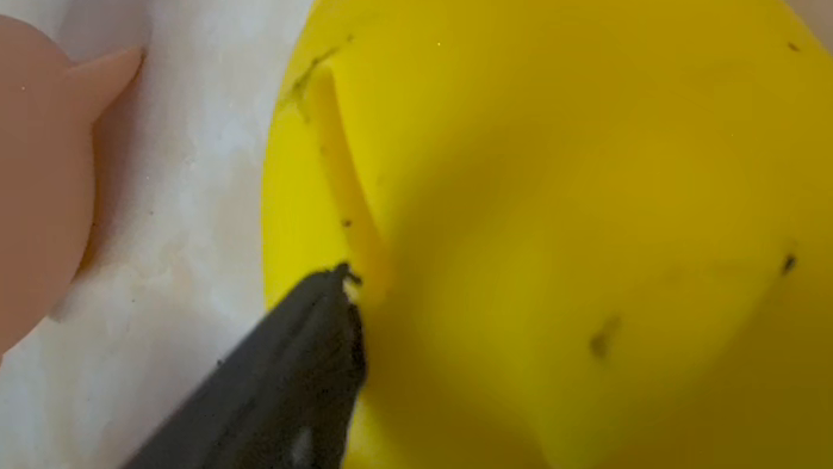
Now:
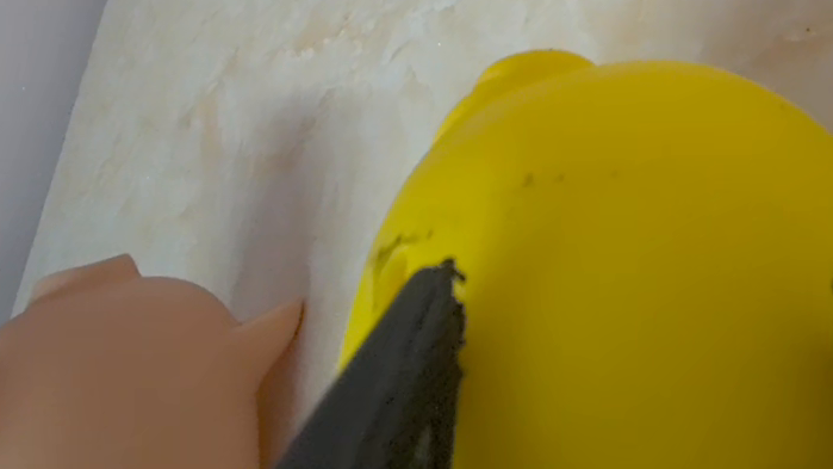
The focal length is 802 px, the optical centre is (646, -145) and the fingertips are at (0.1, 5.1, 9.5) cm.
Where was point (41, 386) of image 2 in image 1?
out of view
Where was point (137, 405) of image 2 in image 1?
out of view
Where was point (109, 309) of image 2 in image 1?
out of view
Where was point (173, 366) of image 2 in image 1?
[0, 101]
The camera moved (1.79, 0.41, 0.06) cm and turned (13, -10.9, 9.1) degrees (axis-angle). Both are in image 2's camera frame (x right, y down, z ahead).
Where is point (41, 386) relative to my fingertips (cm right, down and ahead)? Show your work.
Same point in image 1: out of view, so can't triangulate
Depth by eye ≈ 24.5 cm
Right of the camera ≈ -18.5 cm
Down from the camera ≈ 15.1 cm
Offset = (right, down, depth) - fingertips = (-18.5, 15.1, 24.5) - (0.1, 5.1, 9.5) = (-18.6, 10.0, 15.0) cm
Would closing now pinch that exact spot? no
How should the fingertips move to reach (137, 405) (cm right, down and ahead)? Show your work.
Same point in image 1: out of view, so can't triangulate
Depth by eye ≈ 25.3 cm
Right of the camera ≈ -16.0 cm
Down from the camera ≈ 16.2 cm
Offset = (right, down, depth) - fingertips = (-16.0, 16.2, 25.3) - (0.1, 5.1, 9.5) = (-16.1, 11.1, 15.8) cm
Would closing now pinch that exact spot? no
